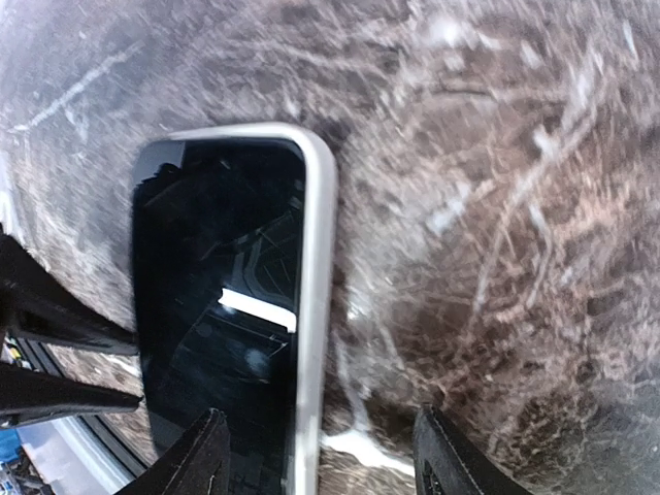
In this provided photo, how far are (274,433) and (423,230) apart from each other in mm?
87

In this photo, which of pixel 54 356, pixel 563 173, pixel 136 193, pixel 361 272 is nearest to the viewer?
pixel 563 173

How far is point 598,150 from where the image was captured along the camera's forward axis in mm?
66

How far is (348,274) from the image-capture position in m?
0.10

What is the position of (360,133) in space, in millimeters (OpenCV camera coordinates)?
(11, -32, 95)

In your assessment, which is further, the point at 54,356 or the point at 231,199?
the point at 54,356

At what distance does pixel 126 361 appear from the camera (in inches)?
6.76

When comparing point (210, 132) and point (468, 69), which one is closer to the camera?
point (468, 69)

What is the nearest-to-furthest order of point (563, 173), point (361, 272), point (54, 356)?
point (563, 173), point (361, 272), point (54, 356)

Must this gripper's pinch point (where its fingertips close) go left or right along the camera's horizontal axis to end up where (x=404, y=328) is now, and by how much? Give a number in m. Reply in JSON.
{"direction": "right", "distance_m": 0.023}

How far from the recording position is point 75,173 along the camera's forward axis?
0.18 meters

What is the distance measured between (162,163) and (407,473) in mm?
141

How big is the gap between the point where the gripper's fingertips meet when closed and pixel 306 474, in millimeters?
36

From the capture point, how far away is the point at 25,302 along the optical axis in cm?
10.7

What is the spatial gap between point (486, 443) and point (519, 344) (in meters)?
0.03

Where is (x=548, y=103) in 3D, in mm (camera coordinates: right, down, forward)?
(57, -36, 70)

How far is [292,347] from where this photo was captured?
0.10 metres

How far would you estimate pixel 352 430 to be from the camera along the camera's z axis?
0.11 m

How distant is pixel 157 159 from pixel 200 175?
24 mm

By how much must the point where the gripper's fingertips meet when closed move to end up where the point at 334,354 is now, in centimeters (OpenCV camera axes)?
(0.4, -1.9, 1.4)

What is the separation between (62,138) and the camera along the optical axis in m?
0.18

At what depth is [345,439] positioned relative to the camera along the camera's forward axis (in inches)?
4.35

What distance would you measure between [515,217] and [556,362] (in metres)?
0.04

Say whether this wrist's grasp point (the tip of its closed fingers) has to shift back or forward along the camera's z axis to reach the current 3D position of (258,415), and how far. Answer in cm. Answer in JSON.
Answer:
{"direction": "forward", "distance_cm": 2.2}

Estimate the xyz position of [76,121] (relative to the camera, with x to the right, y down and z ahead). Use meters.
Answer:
(-0.150, -0.078, 0.172)

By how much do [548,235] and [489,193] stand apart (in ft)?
0.06

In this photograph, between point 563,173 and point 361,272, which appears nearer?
point 563,173
